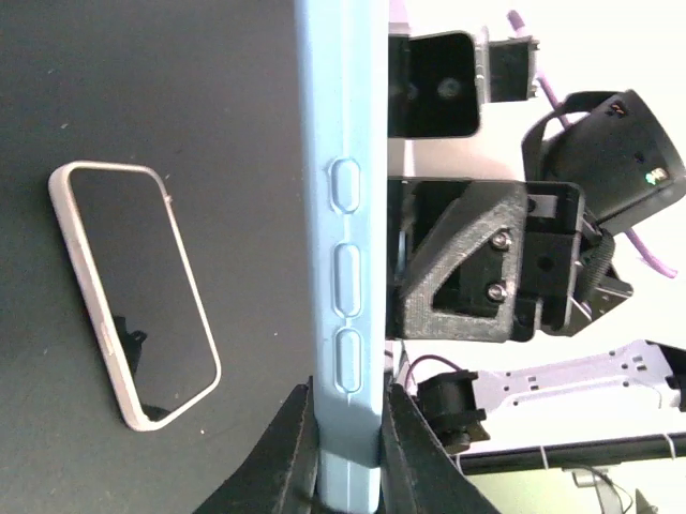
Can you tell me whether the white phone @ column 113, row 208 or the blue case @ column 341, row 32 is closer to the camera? The blue case
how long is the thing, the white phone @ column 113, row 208 15.2 cm
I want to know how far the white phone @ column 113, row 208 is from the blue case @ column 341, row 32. 22.3 cm
